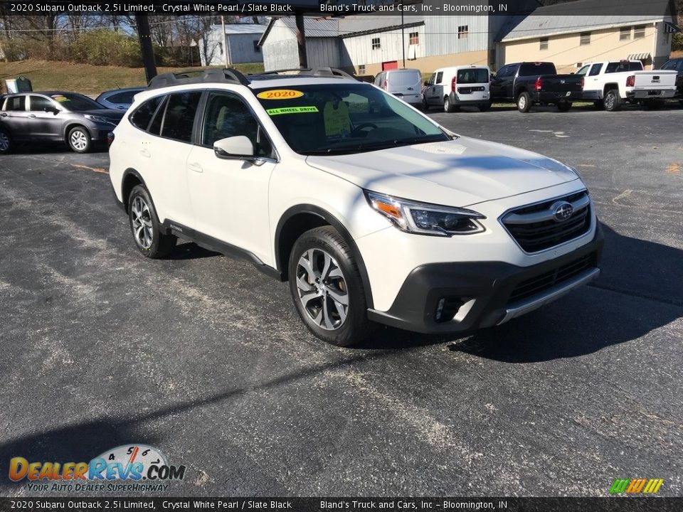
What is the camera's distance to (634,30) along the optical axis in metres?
35.3

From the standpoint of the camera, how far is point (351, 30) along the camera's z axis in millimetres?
52875

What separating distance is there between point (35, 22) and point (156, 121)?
186ft

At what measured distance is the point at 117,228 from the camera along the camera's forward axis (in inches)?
285

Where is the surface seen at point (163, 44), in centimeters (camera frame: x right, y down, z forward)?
(-1862, -2211, 6019)

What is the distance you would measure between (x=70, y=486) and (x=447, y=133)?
3.65 metres

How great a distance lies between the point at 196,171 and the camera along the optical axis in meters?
4.70

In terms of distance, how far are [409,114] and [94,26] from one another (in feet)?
187

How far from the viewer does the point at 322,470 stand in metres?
2.67

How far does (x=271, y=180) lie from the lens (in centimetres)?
395

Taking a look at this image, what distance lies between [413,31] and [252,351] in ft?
158

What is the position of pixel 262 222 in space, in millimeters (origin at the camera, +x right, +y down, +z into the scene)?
(-565, -241, 4105)

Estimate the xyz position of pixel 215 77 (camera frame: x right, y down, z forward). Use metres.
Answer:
(-1.04, -1.48, 4.79)

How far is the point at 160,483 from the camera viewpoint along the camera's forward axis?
8.73 ft

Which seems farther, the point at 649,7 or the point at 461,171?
the point at 649,7

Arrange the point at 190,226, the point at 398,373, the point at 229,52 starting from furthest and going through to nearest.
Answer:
the point at 229,52 → the point at 190,226 → the point at 398,373

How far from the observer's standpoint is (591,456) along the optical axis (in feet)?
8.76

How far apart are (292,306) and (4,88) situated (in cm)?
4420

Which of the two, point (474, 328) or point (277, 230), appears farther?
point (277, 230)

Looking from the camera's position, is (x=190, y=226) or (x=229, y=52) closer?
(x=190, y=226)

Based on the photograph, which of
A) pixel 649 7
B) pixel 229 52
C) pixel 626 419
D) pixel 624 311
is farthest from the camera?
pixel 229 52

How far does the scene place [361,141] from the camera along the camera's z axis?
13.9 feet

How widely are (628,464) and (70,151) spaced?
15.8 meters
